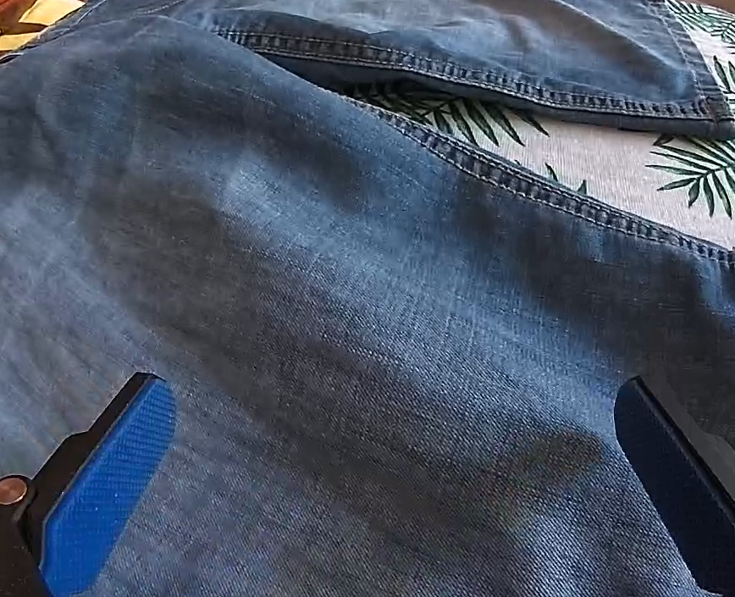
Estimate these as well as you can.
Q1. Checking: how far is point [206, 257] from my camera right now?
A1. Approx. 15.4 centimeters

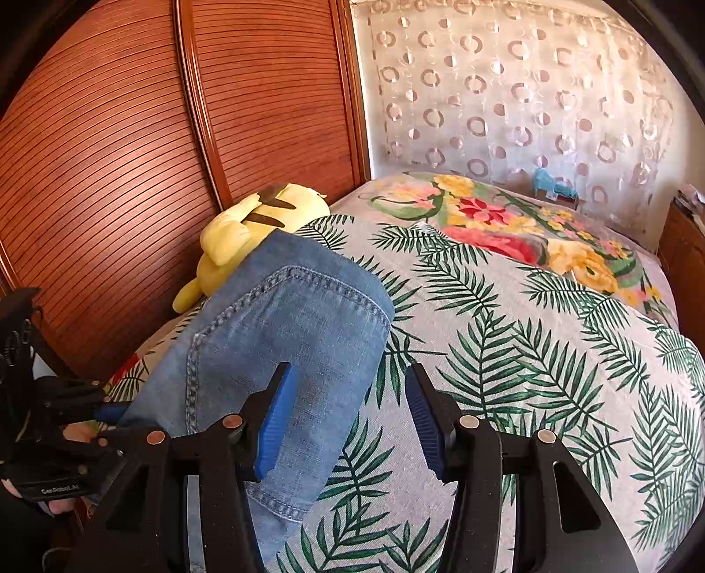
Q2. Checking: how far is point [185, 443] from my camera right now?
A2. Approx. 7.0 centimeters

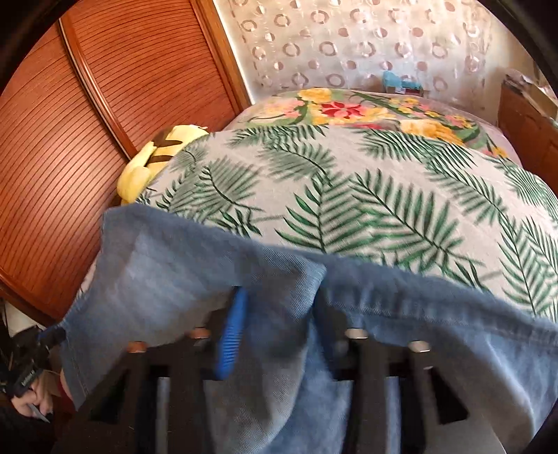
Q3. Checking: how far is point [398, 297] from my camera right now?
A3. Approx. 11.7 centimeters

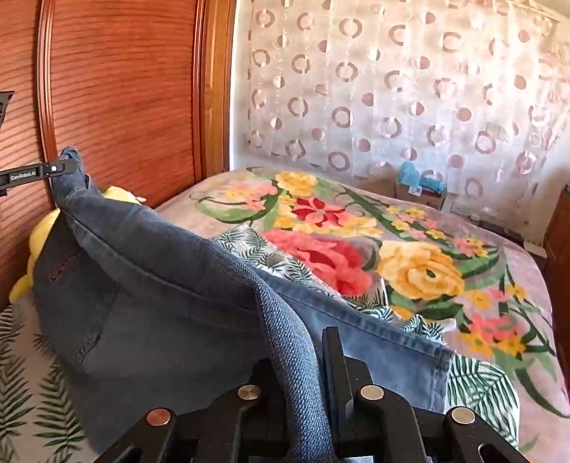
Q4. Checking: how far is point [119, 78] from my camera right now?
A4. Approx. 79.7 centimeters

